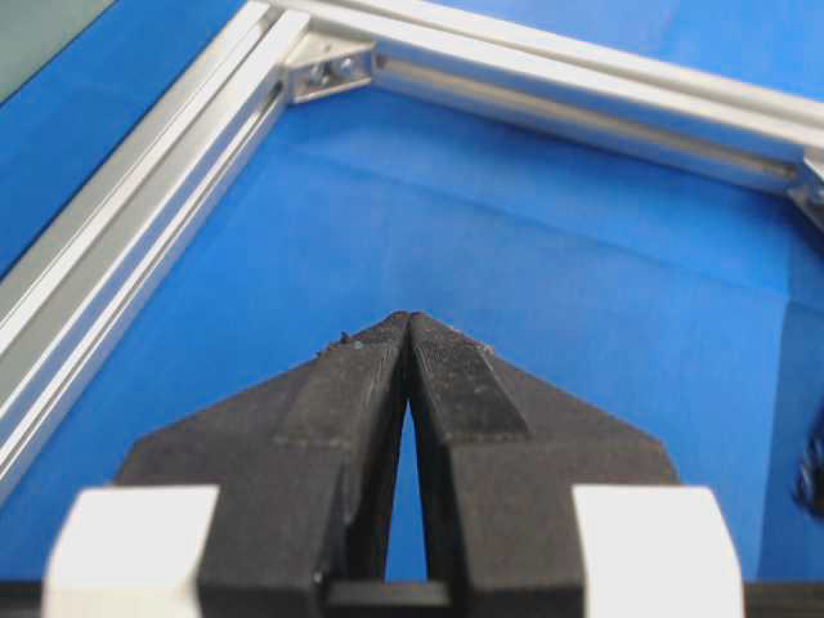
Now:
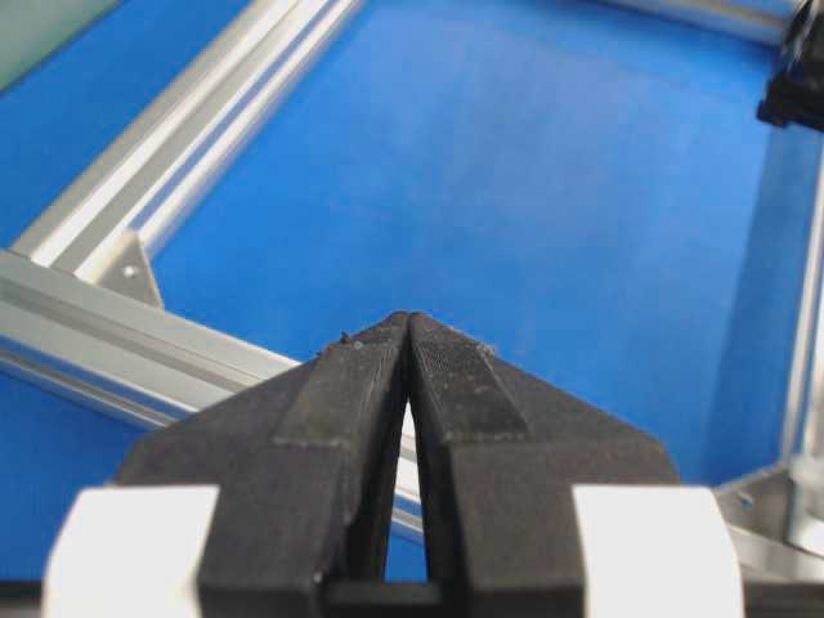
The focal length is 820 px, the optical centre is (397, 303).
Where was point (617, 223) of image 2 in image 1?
hidden
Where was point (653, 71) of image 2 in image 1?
[648, 242]
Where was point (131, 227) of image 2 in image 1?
out of view
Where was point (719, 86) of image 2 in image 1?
[736, 263]
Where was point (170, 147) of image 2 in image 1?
out of view
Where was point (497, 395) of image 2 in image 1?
on the gripper
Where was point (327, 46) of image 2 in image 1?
[208, 227]
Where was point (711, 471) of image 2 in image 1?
out of view
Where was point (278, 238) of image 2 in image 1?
hidden
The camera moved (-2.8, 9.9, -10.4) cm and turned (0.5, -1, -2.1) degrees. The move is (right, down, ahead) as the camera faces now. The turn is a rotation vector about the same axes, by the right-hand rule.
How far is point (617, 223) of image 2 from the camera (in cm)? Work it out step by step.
In image 1: hidden, so can't triangulate
Depth by eye ≈ 34.1 cm
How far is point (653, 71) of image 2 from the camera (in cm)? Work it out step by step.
In image 1: (648, 242)
Lens distortion: small
Corrected for the turn = (648, 242) rotated by (-0.5, 1, 2.1) degrees = (666, 258)
Disparity in y = 258 − 71 = 187 px
Pixels from centre = 258 − 303 = -45 px
Depth = (focal length × move down − pixels from centre × move ahead) ÷ disparity = (820 × 9.9 − (-45) × (-10.4)) ÷ 187 = (8118 − 468) ÷ 187 = 7650 ÷ 187 = 40.9 cm
